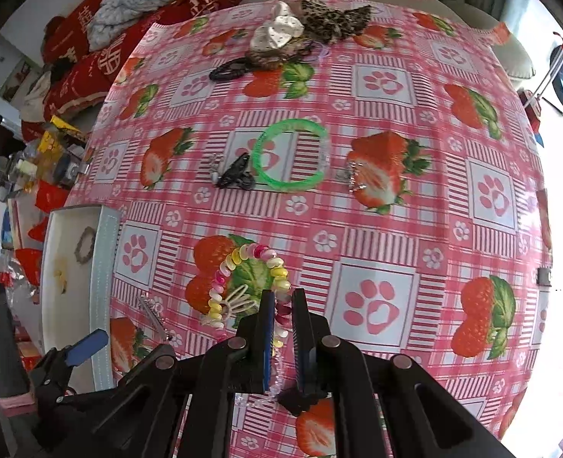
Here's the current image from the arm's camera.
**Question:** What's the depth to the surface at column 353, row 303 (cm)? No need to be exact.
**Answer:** 18 centimeters from the camera.

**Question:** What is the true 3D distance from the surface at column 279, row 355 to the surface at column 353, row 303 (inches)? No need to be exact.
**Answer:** I'd say 3 inches.

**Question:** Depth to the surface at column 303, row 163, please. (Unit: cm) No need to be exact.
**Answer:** 22 centimeters or so.

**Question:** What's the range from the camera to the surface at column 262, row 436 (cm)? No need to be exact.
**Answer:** It's about 16 centimeters away.

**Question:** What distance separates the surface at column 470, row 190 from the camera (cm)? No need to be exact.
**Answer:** Maybe 17 centimeters.

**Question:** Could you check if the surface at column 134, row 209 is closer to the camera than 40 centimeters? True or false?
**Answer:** true

